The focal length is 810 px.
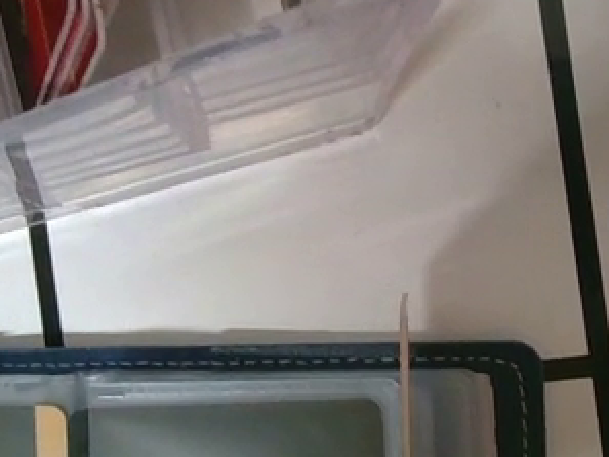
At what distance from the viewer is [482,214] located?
0.136 metres

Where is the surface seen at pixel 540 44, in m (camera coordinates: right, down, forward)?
(0.040, -0.031, 0.133)

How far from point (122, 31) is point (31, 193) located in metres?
0.051

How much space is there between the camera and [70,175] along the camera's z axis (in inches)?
5.18

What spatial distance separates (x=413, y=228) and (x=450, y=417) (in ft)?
0.107

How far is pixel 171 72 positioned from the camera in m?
0.091

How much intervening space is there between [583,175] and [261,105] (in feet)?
0.181

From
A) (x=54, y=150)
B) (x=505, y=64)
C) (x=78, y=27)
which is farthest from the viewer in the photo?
(x=505, y=64)

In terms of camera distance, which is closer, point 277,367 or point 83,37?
point 83,37

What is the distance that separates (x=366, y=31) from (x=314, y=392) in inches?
2.71

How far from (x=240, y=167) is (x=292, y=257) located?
0.061 feet

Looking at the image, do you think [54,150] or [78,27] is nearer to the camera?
[78,27]

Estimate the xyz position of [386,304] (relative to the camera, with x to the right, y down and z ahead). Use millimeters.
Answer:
(15, 13, 141)

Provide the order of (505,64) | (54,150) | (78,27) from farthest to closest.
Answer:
(505,64) → (54,150) → (78,27)

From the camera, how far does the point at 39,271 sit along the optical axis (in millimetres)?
159

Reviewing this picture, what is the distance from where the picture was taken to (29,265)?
160 mm

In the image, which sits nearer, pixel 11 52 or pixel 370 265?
pixel 11 52

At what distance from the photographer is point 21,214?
15.5cm

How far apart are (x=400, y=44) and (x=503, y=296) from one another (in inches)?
2.09

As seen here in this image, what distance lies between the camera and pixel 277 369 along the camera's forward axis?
0.142 meters

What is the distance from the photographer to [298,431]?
0.139 m

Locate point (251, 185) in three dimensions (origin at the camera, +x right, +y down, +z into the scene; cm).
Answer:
(-0.9, -0.8, 14.7)

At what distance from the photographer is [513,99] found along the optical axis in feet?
0.440
